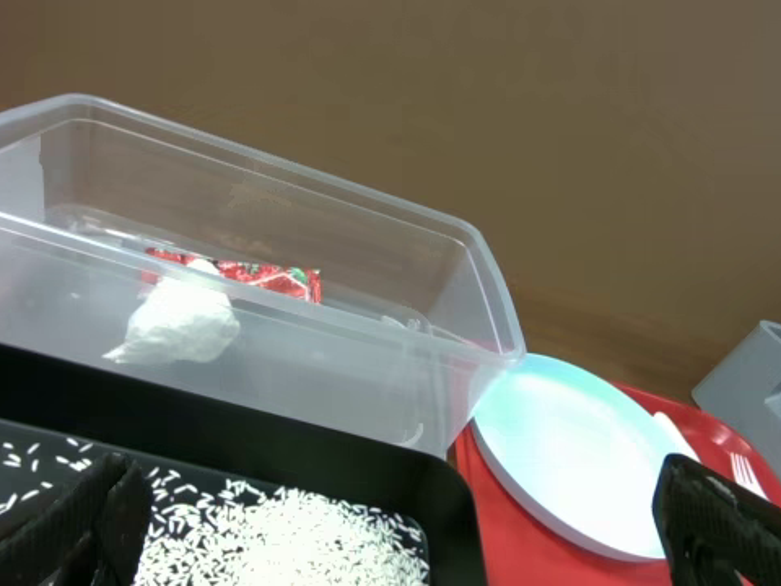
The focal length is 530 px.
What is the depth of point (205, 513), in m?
0.254
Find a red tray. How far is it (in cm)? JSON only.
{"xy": [529, 559], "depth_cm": 30.0}
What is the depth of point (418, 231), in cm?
41.8
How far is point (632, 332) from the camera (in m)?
0.640
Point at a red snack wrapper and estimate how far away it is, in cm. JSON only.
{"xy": [295, 282], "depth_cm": 41.9}
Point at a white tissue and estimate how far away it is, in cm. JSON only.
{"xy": [183, 326], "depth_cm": 25.7}
